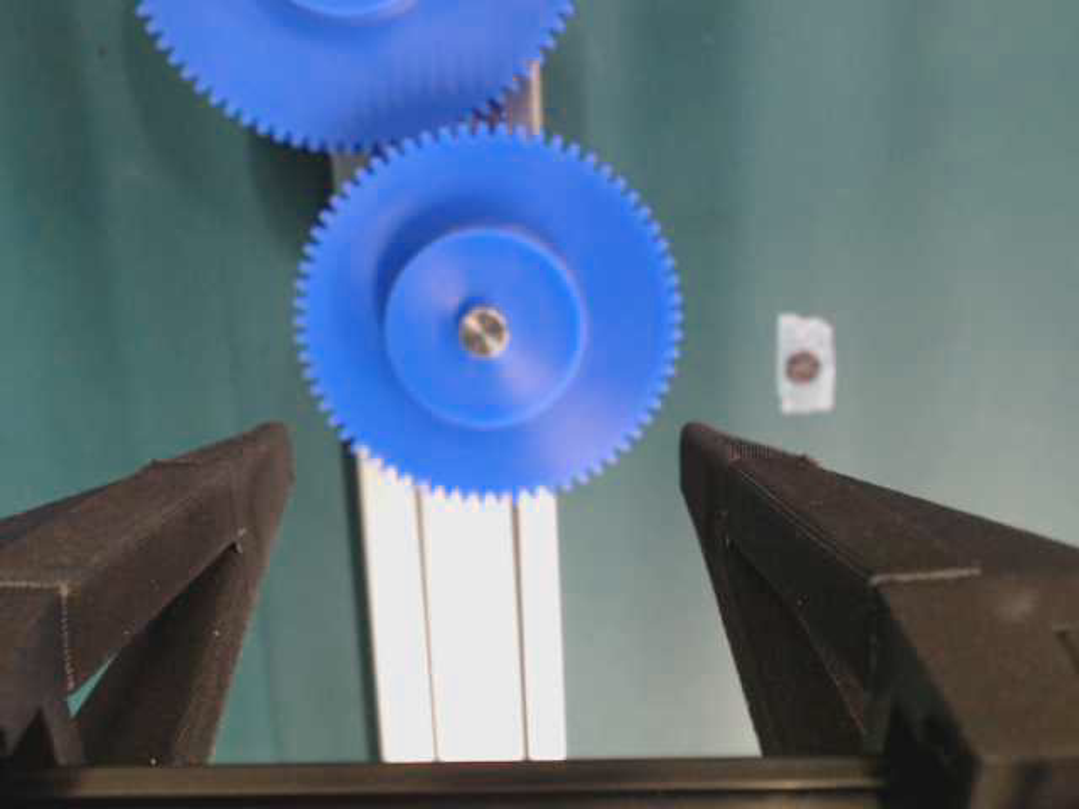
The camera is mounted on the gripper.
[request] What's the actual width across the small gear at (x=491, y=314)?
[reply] 10.0 cm
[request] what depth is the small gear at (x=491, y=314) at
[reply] 26.4 cm
